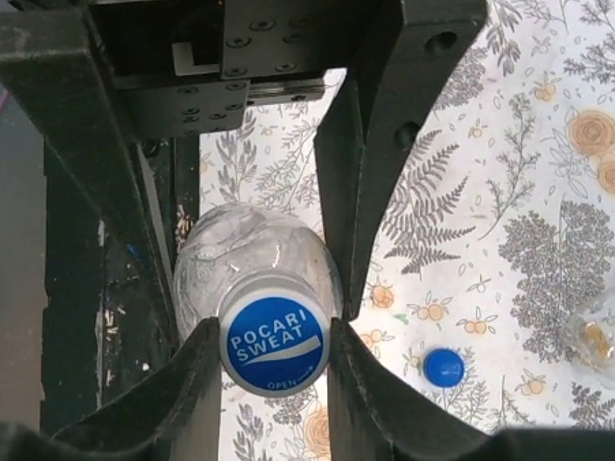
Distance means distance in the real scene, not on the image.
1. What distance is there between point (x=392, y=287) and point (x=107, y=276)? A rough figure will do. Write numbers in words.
Twenty-five centimetres
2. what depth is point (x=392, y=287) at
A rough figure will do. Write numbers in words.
Forty-four centimetres
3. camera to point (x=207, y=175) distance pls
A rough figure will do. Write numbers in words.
Forty-eight centimetres
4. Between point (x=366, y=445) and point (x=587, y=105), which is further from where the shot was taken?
Point (x=587, y=105)
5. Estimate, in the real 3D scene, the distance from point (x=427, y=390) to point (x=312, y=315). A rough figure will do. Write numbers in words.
Thirty-two centimetres
